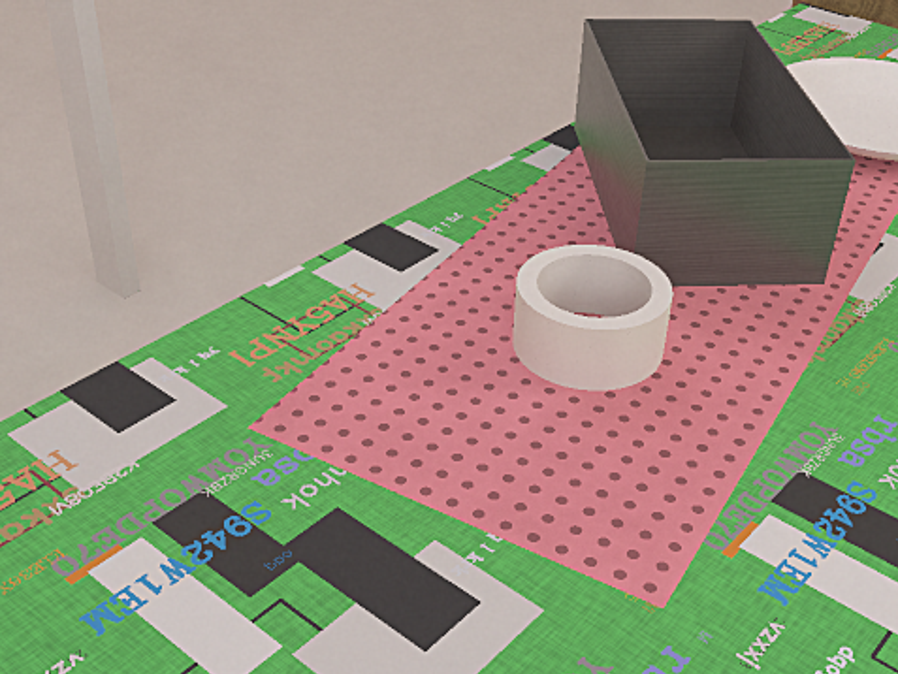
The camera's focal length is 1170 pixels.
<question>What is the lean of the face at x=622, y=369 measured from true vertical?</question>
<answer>0 degrees</answer>
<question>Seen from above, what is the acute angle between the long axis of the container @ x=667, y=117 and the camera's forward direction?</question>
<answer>5 degrees</answer>
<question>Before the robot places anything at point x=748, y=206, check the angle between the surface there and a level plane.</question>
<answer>90 degrees</answer>
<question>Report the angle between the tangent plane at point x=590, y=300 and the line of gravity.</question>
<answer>0 degrees</answer>
